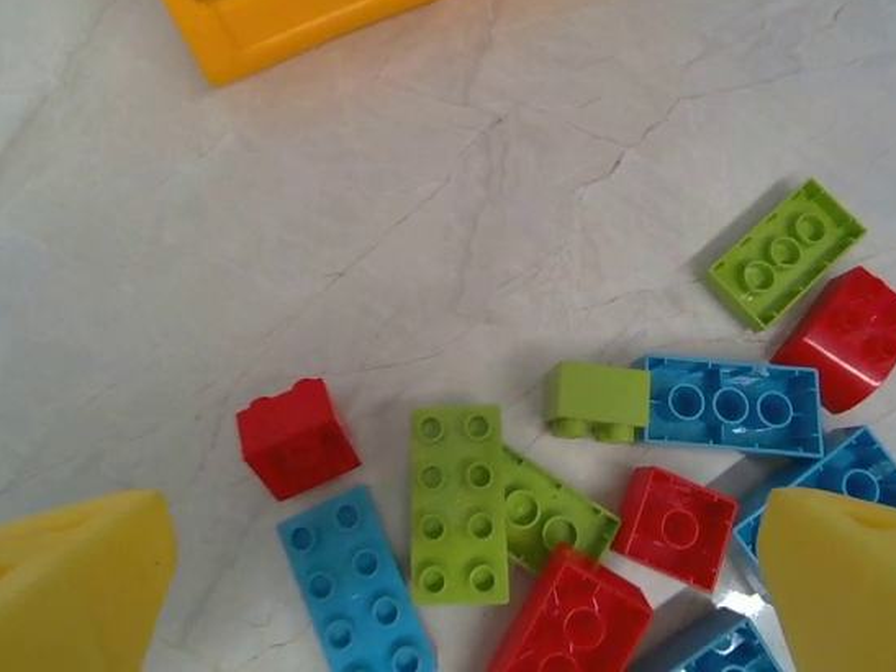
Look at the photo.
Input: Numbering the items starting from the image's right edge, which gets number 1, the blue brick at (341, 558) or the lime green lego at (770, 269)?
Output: the lime green lego
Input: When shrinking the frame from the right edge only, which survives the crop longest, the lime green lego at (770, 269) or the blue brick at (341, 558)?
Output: the blue brick
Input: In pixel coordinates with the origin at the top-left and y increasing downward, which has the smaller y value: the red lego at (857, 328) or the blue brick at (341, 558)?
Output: the red lego
